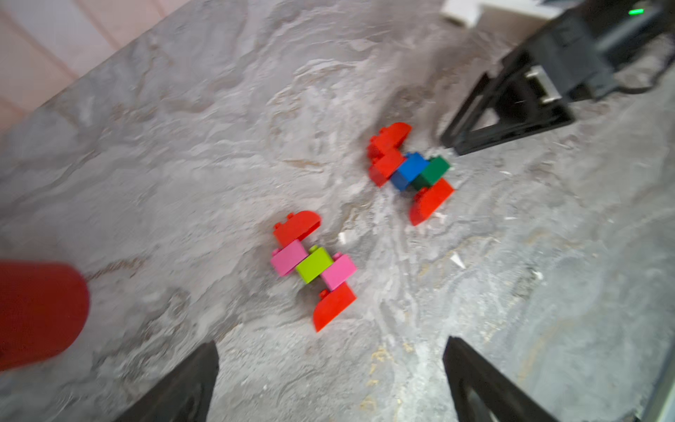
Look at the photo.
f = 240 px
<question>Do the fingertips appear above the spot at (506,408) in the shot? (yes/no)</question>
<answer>yes</answer>
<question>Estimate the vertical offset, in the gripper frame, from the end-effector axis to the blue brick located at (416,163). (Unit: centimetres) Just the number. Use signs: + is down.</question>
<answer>-2</answer>
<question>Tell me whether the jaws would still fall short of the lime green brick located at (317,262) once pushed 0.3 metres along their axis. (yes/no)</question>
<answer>no</answer>
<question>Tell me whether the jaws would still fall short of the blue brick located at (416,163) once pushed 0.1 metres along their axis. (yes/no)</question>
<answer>yes</answer>
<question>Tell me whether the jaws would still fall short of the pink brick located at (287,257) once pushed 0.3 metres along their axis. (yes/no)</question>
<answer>no</answer>
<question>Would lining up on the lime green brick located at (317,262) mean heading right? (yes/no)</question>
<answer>no</answer>
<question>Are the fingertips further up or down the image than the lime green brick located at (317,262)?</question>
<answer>down</answer>
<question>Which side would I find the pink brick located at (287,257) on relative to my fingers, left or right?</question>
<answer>left</answer>
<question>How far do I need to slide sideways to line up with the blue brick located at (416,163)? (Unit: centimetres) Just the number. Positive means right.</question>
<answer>+9</answer>
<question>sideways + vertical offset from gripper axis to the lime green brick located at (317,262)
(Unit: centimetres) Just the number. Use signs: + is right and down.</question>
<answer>-1, +5</answer>
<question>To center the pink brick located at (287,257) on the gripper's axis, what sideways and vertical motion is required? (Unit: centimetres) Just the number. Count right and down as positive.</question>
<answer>-4, +5</answer>
